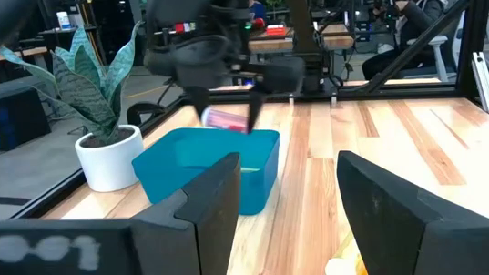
Does forward motion of 0.2m put the gripper's fingertips on the far side of the point level with the pink bottle @ <227, 118>?
(A) Yes
(B) No
Answer:
(B) No
Which horizontal way, in image terms, does the pink bottle @ <227, 118> need to be moved to align with the gripper?
(A) right
(B) left
Answer:
(A) right
I need the green plant @ <108, 152> at the pink bottle @ <227, 118>. Do I move it left or right in the picture?
(A) right
(B) left
Answer:
(A) right
